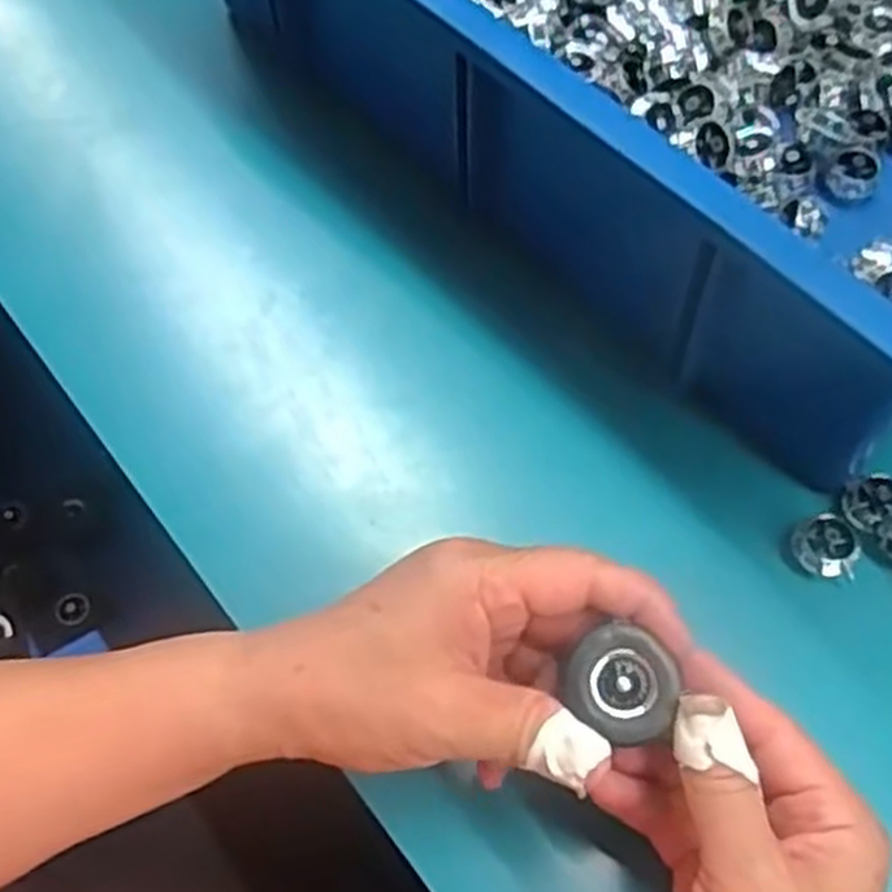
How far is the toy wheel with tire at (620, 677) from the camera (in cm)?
32.9
